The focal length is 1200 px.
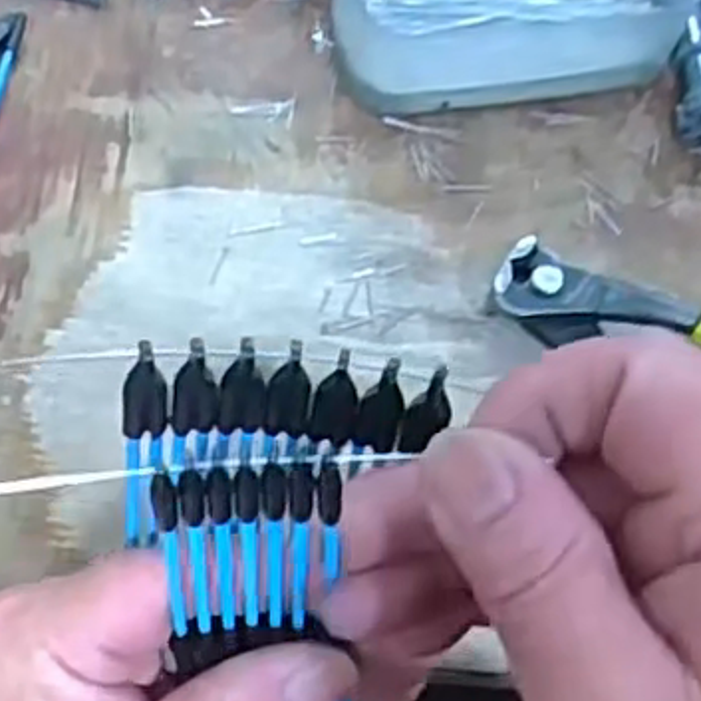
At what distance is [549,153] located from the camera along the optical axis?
0.433m

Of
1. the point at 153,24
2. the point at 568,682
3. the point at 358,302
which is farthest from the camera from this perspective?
the point at 153,24

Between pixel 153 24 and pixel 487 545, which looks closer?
pixel 487 545

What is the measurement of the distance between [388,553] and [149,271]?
200 millimetres

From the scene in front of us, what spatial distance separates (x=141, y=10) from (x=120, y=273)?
0.116 m

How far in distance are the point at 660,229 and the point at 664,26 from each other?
2.87 inches

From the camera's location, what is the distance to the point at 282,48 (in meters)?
0.442

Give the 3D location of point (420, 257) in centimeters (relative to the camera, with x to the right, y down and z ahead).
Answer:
(2.2, -3.0, 40.2)

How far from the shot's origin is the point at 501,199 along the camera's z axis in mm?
417

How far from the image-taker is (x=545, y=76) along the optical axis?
1.420 ft

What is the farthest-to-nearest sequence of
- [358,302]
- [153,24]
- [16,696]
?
[153,24], [358,302], [16,696]

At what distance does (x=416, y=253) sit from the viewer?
1.319 ft

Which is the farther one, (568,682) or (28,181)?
(28,181)

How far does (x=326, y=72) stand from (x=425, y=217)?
0.069 meters

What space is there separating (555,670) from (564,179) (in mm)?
274

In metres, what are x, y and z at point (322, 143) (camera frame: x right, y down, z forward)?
(-0.010, -0.070, 0.420)

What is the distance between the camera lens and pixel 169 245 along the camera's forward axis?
0.390 m

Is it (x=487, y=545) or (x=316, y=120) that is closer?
(x=487, y=545)

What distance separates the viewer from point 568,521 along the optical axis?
0.607ft

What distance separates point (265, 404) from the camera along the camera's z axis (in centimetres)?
21.3

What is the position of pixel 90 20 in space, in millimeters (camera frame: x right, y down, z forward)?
(-94, -118, 437)

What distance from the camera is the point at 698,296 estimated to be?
0.409m

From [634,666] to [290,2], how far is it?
0.335 metres
